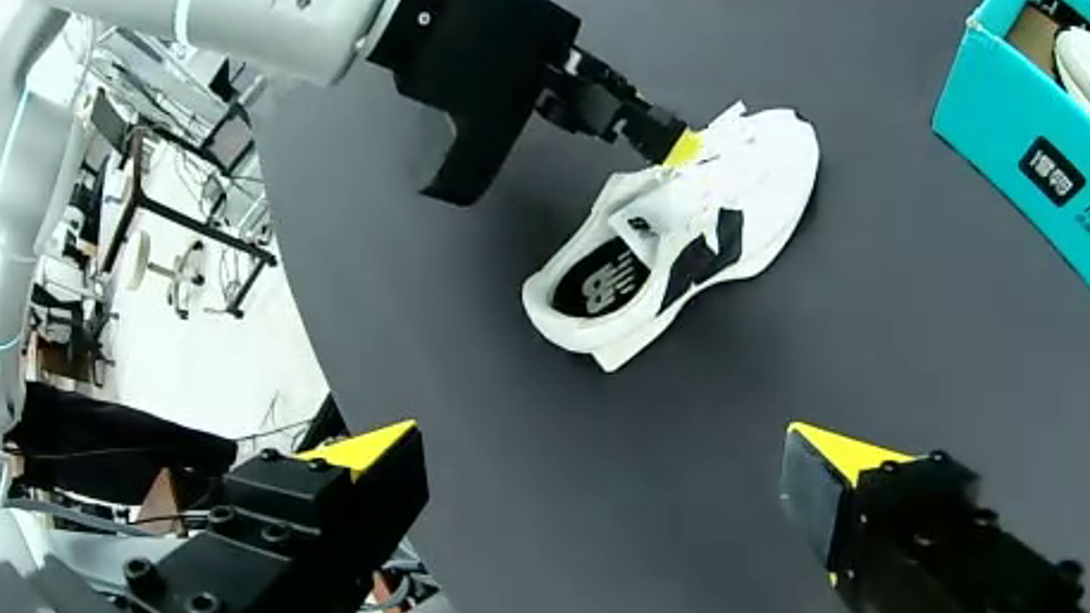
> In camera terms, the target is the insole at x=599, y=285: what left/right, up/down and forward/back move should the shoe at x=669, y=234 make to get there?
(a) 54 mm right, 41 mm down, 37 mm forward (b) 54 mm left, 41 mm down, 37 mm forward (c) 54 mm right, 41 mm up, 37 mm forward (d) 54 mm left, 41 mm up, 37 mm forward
(b) 54 mm left, 41 mm down, 37 mm forward
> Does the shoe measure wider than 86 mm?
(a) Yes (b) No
(a) Yes
